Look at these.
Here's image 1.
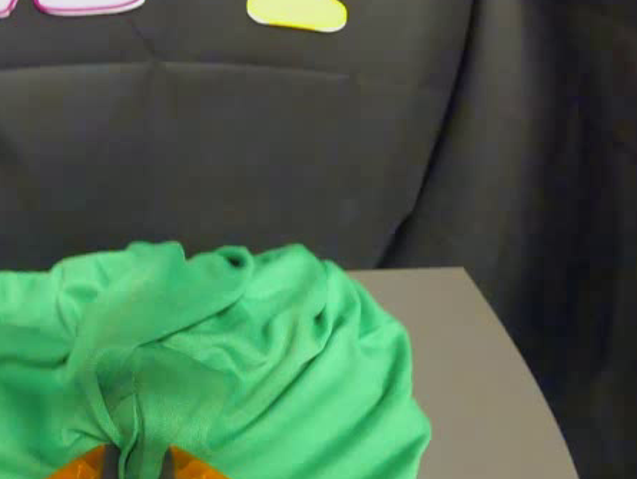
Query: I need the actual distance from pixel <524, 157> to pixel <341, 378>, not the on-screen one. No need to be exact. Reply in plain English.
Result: I'd say 665 millimeters.
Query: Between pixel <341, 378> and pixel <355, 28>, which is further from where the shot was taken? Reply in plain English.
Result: Pixel <355, 28> is further away.
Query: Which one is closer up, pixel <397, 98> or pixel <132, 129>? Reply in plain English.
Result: It's pixel <132, 129>.
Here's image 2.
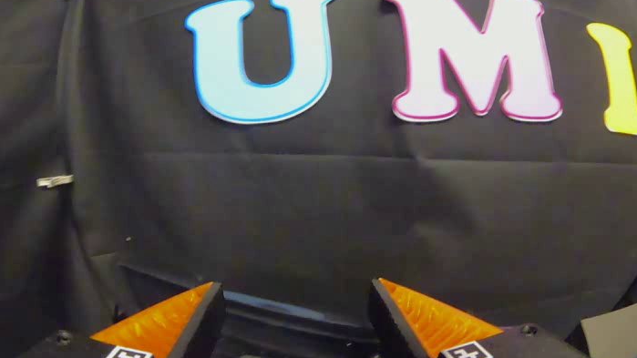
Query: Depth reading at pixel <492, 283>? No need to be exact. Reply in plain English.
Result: Approximately 517 millimeters.
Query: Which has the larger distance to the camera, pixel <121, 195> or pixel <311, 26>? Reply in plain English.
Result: pixel <121, 195>
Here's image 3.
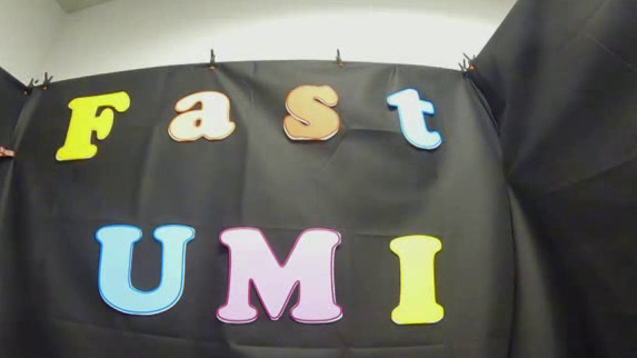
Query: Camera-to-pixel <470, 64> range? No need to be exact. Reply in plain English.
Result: 1301 millimeters from the camera.
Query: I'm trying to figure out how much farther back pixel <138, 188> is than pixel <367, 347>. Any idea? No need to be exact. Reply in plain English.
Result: Around 176 millimeters deeper.
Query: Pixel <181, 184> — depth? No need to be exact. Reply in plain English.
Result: Roughly 1074 millimeters from the viewpoint.
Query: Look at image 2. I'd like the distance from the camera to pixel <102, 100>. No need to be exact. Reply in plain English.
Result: Approximately 620 millimeters.
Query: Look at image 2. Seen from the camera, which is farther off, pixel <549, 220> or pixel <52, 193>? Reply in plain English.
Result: I think pixel <52, 193>.
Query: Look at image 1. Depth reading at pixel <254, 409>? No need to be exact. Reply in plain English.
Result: Depth: 155 millimeters.
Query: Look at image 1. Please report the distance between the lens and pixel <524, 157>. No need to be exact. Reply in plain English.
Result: Roughly 711 millimeters from the viewpoint.
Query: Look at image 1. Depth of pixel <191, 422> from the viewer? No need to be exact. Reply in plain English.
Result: I'd estimate 139 millimeters.
